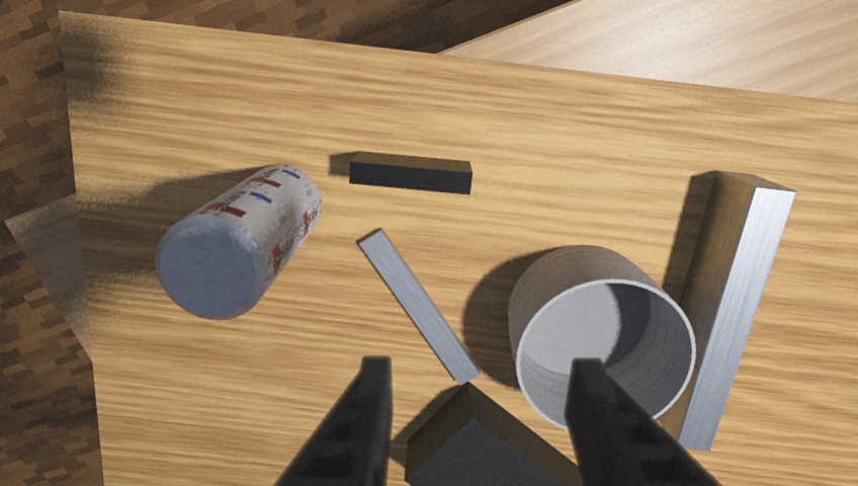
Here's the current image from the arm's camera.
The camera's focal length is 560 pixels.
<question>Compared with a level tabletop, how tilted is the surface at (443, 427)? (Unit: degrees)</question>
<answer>90</answer>
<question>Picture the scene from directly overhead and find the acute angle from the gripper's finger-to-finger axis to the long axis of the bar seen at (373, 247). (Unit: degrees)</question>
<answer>57</answer>
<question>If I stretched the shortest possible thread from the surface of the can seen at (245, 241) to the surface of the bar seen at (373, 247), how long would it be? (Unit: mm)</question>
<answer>32</answer>
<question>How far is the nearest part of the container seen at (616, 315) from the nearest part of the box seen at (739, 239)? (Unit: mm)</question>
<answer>16</answer>
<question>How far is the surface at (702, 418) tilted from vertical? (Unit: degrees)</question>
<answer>90</answer>
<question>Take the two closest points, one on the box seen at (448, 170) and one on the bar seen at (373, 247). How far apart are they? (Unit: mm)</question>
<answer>38</answer>
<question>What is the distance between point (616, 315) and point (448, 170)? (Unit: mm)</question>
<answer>170</answer>
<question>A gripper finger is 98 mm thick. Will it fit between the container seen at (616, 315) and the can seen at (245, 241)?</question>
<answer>yep</answer>
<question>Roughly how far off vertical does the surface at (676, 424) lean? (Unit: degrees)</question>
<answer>1</answer>
